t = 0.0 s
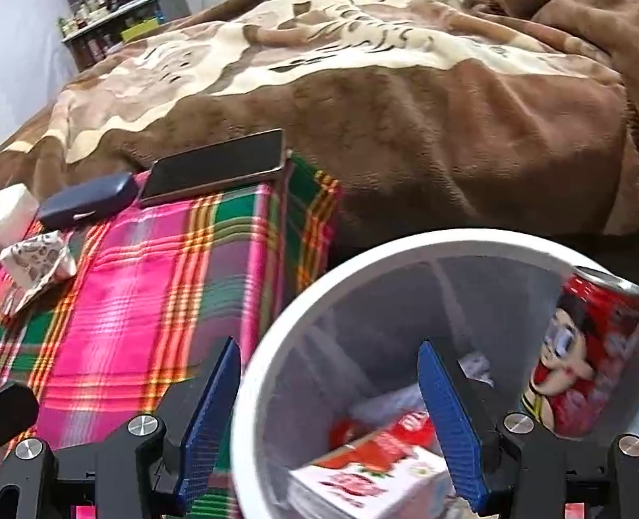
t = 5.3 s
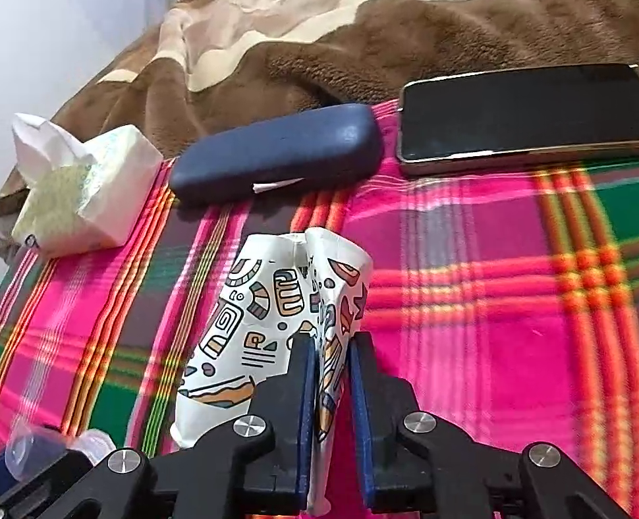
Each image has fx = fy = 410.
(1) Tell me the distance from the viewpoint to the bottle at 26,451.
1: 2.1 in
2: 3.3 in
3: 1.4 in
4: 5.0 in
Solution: 4
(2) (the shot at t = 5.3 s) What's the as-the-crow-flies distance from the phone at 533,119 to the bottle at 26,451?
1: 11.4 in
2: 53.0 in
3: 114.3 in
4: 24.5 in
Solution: 1
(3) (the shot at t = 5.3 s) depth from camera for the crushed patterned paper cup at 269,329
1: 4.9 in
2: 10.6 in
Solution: 1
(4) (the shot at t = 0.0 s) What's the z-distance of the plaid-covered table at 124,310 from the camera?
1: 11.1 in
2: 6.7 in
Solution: 1
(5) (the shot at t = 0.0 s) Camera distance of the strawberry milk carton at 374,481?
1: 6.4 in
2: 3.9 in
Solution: 1
